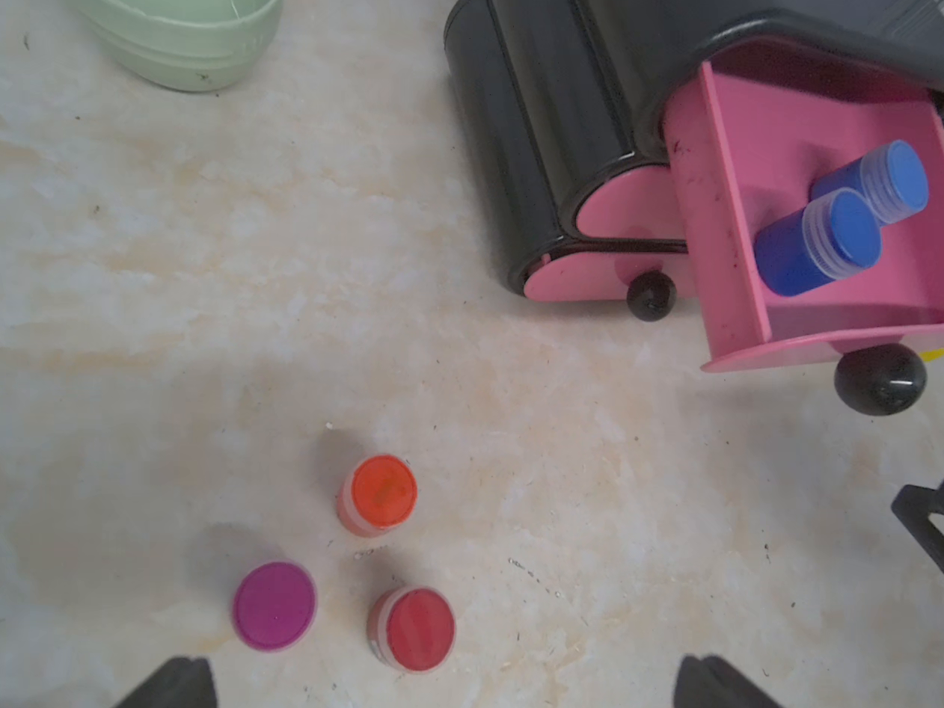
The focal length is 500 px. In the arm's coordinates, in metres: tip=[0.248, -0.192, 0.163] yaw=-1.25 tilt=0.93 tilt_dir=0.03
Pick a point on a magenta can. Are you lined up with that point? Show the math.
Magenta can: at (274, 605)
Where the gripper would land if lowered vertically: (306, 637)
Gap right in the image ~ -0.018 m
Gap up in the image ~ 0.012 m
Image right, in the arm's axes = (cos(yaw), sin(yaw)) = (cos(-1.25), sin(-1.25)) = (0.315, -0.949)
Image up, in the arm's axes = (-sin(yaw), cos(yaw)) = (0.949, 0.315)
Move = gap right * image right + gap up * image up = -0.018 * (0.315, -0.949) + 0.012 * (0.949, 0.315) = (0.006, 0.021) m
Target = tip + move = (0.248, -0.192) + (0.006, 0.021) = (0.254, -0.171) m
Length of the move = sqrt(0.006**2 + 0.021**2) = 0.022 m
Lined up (within 0.02 m)? 0.022 >= 0.02, so no
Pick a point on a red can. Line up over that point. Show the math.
Red can: at (414, 628)
Where the gripper would land if lowered vertically: (306, 637)
Gap right in the image ~ 0.039 m
Gap up in the image ~ 0.004 m
Image right, in the arm's axes = (cos(yaw), sin(yaw)) = (cos(-1.25), sin(-1.25)) = (0.315, -0.949)
Image up, in the arm's axes = (-sin(yaw), cos(yaw)) = (0.949, 0.315)
Move = gap right * image right + gap up * image up = 0.039 * (0.315, -0.949) + 0.004 * (0.949, 0.315) = (0.016, -0.036) m
Target = tip + move = (0.248, -0.192) + (0.016, -0.036) = (0.264, -0.228) m
Length of the move = sqrt(0.016**2 + (-0.036)**2) = 0.039 m
Lined up before moving (within 0.02 m)? 0.039 >= 0.02, so no
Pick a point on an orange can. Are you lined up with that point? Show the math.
Orange can: at (378, 493)
Where the gripper would land if lowered vertically: (306, 637)
Gap right in the image ~ 0.021 m
Gap up in the image ~ 0.055 m
Image right, in the arm's axes = (cos(yaw), sin(yaw)) = (cos(-1.25), sin(-1.25)) = (0.315, -0.949)
Image up, in the arm's axes = (-sin(yaw), cos(yaw)) = (0.949, 0.315)
Move = gap right * image right + gap up * image up = 0.021 * (0.315, -0.949) + 0.055 * (0.949, 0.315) = (0.059, -0.003) m
Target = tip + move = (0.248, -0.192) + (0.059, -0.003) = (0.307, -0.195) m
Length of the move = sqrt(0.059**2 + (-0.003)**2) = 0.059 m
Lined up (within 0.02 m)? 0.059 >= 0.02, so no
